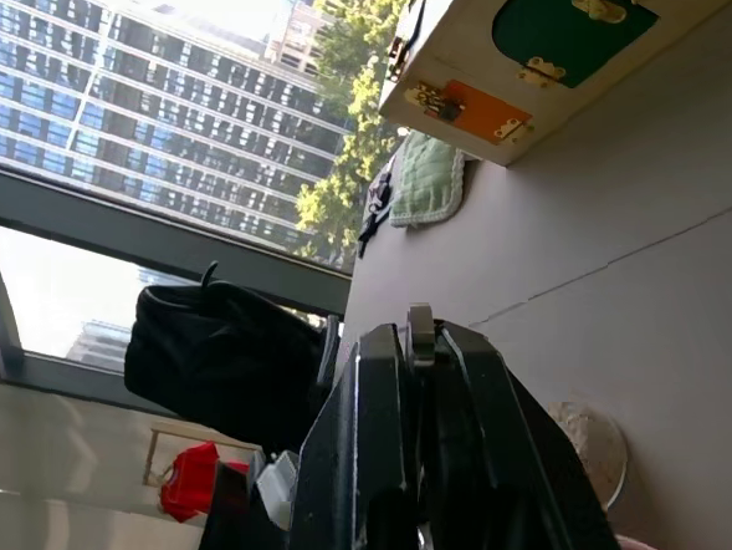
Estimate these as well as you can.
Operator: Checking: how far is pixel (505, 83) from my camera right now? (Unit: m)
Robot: roughly 0.352 meters
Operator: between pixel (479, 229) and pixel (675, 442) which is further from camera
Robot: pixel (479, 229)
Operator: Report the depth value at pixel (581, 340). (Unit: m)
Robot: roughly 0.303 meters
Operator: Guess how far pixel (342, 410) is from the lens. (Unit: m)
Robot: roughly 0.071 meters
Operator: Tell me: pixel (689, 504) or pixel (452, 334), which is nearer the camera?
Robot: pixel (452, 334)
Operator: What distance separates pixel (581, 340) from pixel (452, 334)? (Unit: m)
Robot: roughly 0.248 meters
